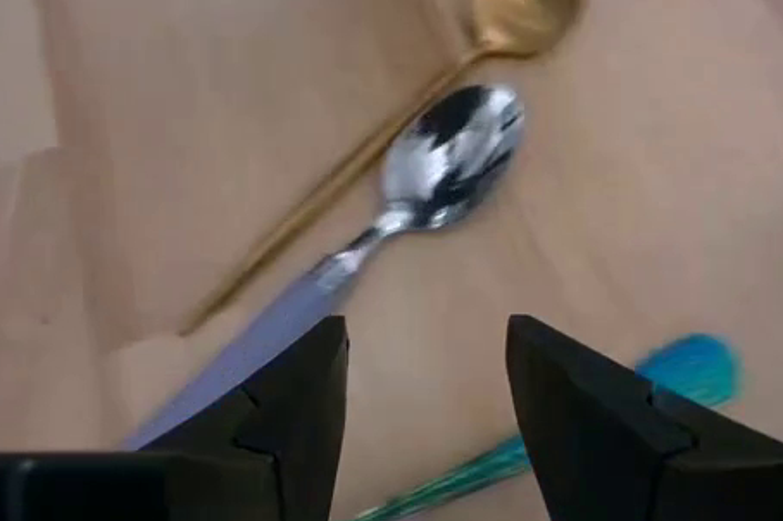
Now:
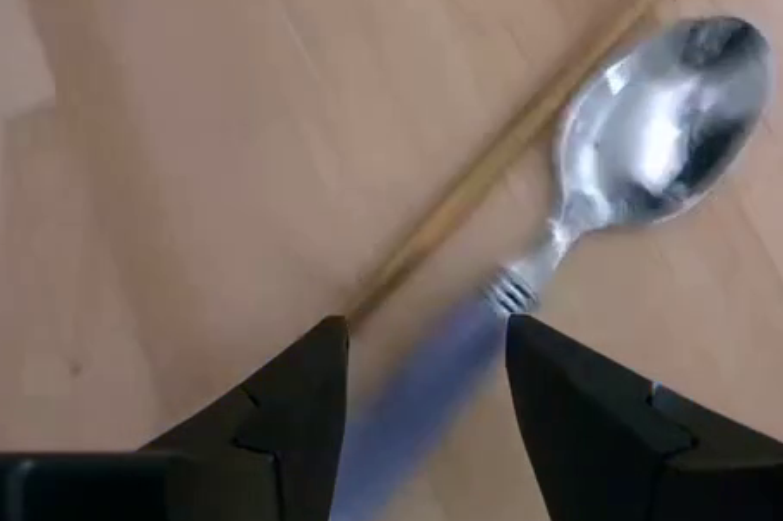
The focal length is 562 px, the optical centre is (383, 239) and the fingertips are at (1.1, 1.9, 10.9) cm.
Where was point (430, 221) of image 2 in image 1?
[287, 224]
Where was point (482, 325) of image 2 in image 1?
[315, 296]
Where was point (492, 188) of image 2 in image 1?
[333, 202]
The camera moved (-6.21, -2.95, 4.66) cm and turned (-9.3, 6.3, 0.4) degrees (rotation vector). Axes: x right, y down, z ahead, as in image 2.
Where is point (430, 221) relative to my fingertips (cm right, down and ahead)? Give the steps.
Same point in image 1: (287, 224)
Lens distortion: small
Corrected for the turn = (287, 224) rotated by (9.3, -6.3, -0.4) degrees = (219, 131)
Disparity in x = 219 - 430 = -211 px
Pixels from centre = 219 - 383 = -164 px
Depth = (focal length · move right - pixels from centre · move ahead) / disparity = (562 · (-6.21) - (-164) · 4.66) / (-211) = (-3490.02 - (-764.24)) / (-211) = -2725.78 / (-211) = 12.9 cm
Right of the camera = (x - centre x) · depth / focal length = (430 - 383) · 12.9 / 562 = 1.1 cm
Down from the camera = (y - centre y) · depth / focal length = (221 - 239) · 12.9 / 562 = -0.4 cm
Offset = (right, down, depth) - fingertips = (1.1, -0.4, 12.9) - (1.1, 1.9, 10.9) = (0.0, -2.3, 2.0) cm
Is that point where the fingertips would close? no
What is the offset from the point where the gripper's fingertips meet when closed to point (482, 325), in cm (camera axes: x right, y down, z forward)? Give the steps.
Same point in image 1: (315, 296)
Lens distortion: small
Corrected for the turn = (315, 296) rotated by (9.3, -6.3, -0.4) degrees = (251, 205)
Disparity in x = 251 - 482 = -231 px
Pixels from centre = 251 - 383 = -132 px
Depth = (focal length · move right - pixels from centre · move ahead) / disparity = (562 · (-6.21) - (-132) · 4.66) / (-231) = (-3490.02 - (-615.12)) / (-231) = -2874.9 / (-231) = 12.4 cm
Right of the camera = (x - centre x) · depth / focal length = (482 - 383) · 12.4 / 562 = 2.2 cm
Down from the camera = (y - centre y) · depth / focal length = (325 - 239) · 12.4 / 562 = 1.9 cm
Offset = (right, down, depth) - fingertips = (2.2, 1.9, 12.4) - (1.1, 1.9, 10.9) = (1.1, 0.0, 1.5) cm
Is that point where the fingertips would close? maybe
